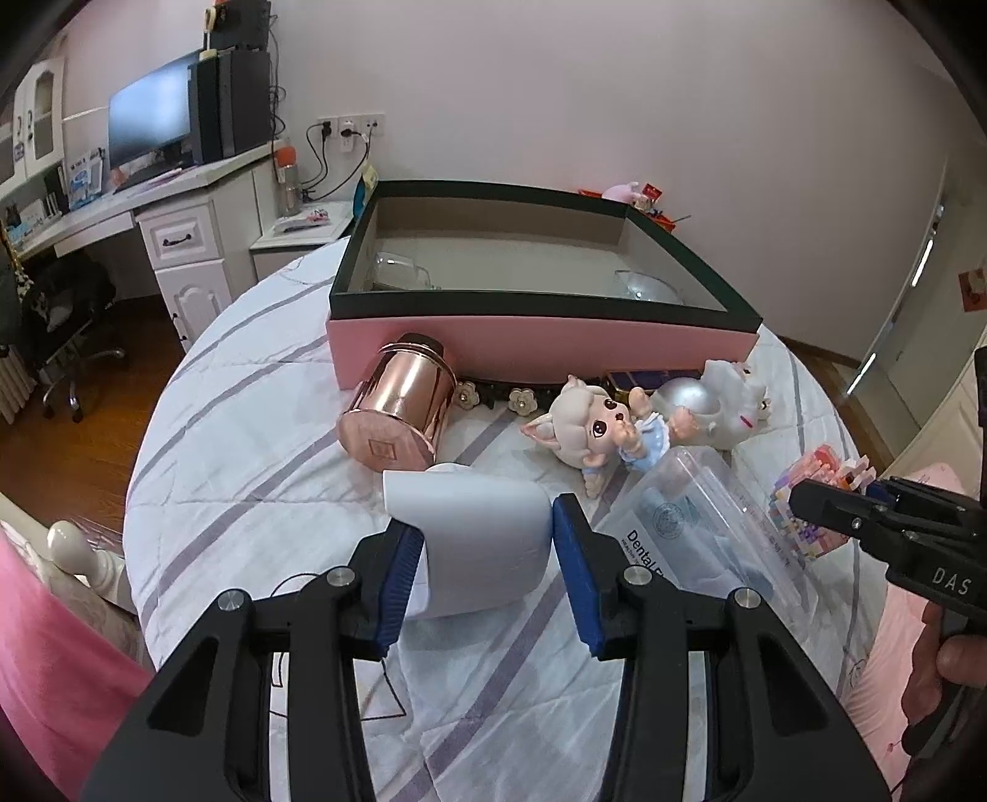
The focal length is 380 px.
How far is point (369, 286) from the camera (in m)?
0.21
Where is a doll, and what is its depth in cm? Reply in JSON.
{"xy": [591, 425], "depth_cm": 16.7}
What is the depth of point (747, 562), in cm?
9.6
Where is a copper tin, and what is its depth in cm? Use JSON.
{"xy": [401, 406], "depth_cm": 15.0}
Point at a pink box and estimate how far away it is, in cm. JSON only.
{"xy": [543, 346], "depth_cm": 20.3}
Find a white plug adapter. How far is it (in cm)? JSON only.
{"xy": [469, 493], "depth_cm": 10.7}
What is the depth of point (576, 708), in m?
0.10
